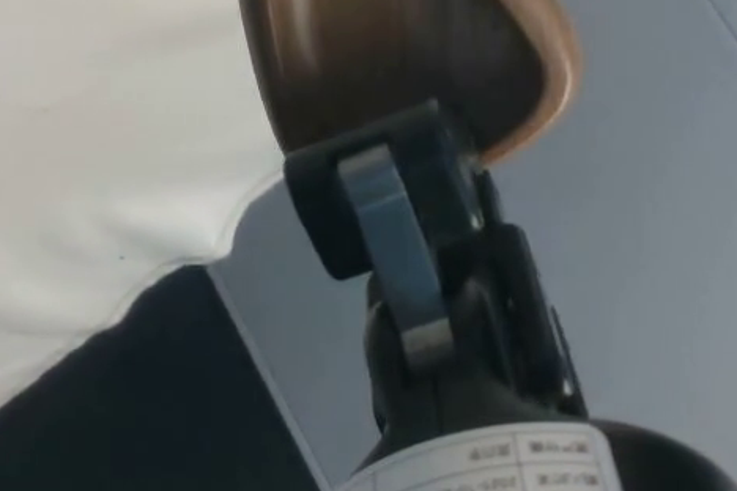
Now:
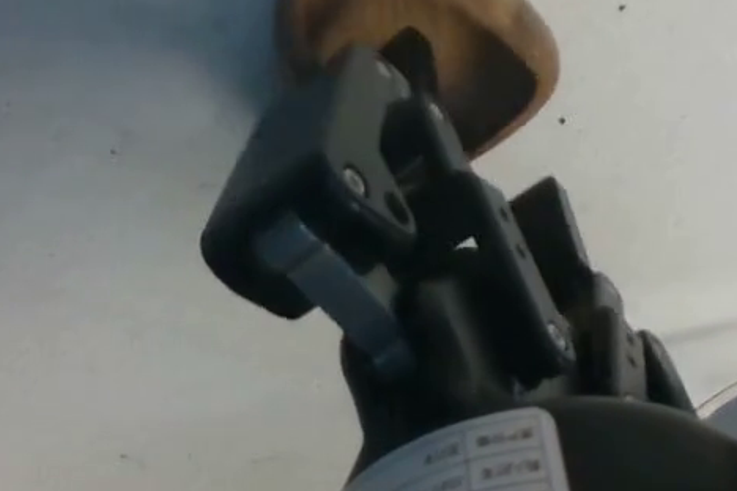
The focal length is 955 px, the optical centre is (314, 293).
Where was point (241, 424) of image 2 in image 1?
[38, 59]
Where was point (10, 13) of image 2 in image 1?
out of view
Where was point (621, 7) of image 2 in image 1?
out of view
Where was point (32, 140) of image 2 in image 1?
out of view
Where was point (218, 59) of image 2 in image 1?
out of view
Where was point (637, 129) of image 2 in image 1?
out of view
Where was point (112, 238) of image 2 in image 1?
out of view
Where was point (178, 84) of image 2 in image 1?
out of view
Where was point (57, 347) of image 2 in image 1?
out of view
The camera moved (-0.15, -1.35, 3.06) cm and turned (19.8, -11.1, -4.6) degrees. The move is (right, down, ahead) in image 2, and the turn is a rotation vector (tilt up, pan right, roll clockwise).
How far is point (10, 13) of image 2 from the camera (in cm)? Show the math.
In image 1: out of view, so can't triangulate
Depth by eye ~ 22.7 cm
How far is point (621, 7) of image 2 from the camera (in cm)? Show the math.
In image 1: out of view, so can't triangulate
Depth by eye ~ 29.5 cm
